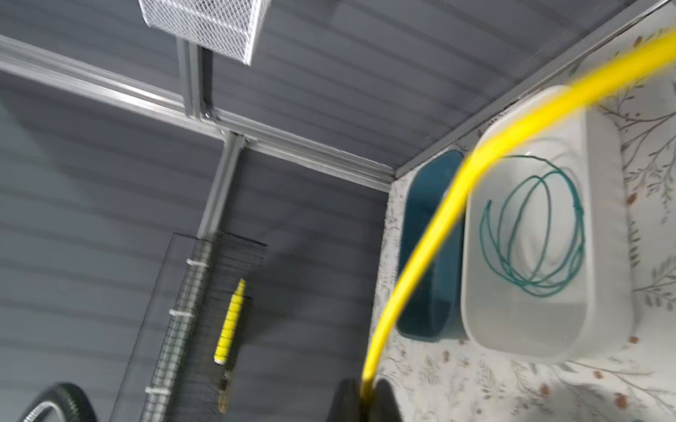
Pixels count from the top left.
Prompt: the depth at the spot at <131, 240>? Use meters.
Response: 0.749 m

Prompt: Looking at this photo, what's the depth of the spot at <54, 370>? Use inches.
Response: 26.8 in

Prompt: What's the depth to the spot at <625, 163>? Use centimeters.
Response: 32.6 cm

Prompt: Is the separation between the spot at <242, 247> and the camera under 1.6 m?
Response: Yes

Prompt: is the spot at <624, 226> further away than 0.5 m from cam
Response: No

